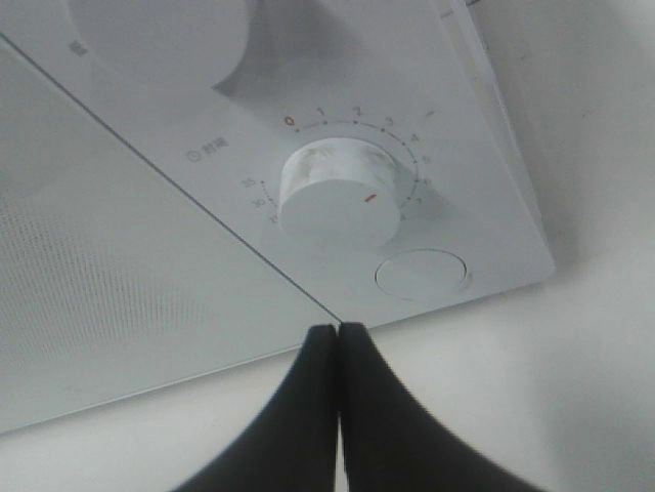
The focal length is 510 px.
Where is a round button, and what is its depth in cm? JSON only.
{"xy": [421, 274], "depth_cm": 19.9}
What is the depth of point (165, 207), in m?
0.170
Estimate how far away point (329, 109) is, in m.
0.139
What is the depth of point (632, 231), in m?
0.219
